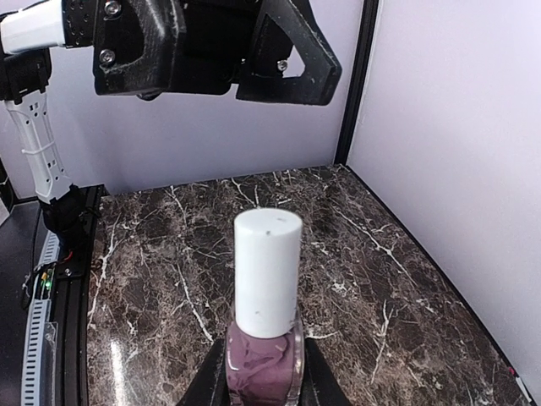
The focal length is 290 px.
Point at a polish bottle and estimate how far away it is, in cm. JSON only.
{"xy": [265, 338], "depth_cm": 6.8}
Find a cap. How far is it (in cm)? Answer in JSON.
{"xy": [267, 233], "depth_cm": 5.9}
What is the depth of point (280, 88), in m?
0.111
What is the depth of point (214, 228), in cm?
61.6
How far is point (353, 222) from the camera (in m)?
0.665
